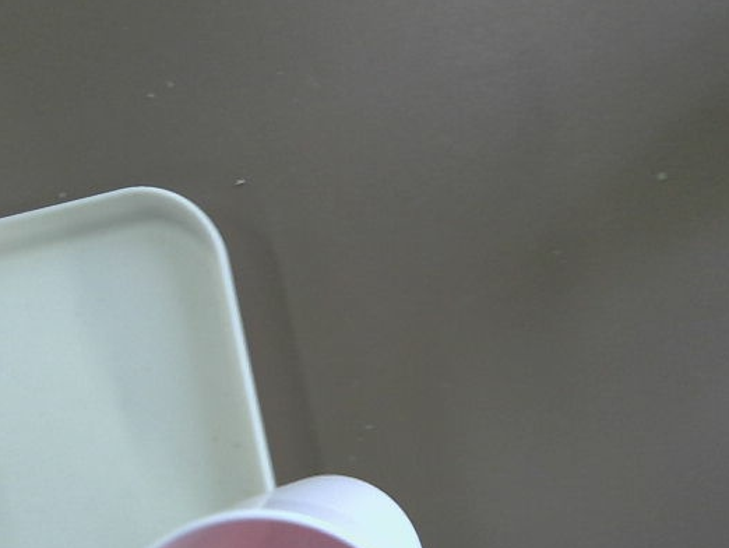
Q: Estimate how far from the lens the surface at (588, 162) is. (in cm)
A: About 24.7 centimeters from the camera.
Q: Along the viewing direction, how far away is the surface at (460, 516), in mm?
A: Looks like 243 millimeters.
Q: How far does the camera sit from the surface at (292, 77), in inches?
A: It's 10.4 inches away.
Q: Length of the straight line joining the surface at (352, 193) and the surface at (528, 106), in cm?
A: Estimated: 7.7 centimeters.
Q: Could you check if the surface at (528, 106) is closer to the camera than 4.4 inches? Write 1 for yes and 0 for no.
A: 0
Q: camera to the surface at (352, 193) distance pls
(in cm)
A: 25.8 centimeters, roughly.
